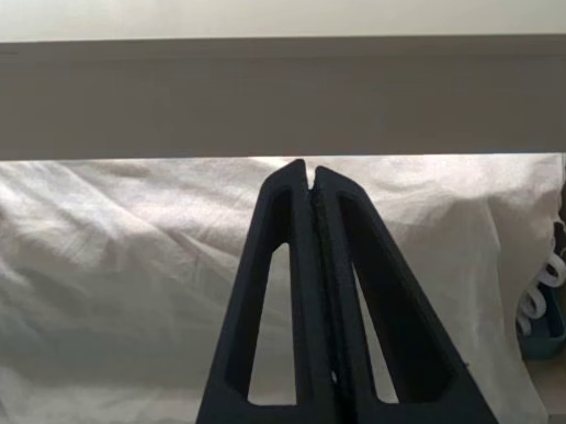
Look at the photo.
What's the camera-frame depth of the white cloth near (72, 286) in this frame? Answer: 786 mm.
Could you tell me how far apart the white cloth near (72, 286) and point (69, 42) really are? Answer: 411 mm.
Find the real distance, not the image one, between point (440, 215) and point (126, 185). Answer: 341 mm.
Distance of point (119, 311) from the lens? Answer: 798 mm.
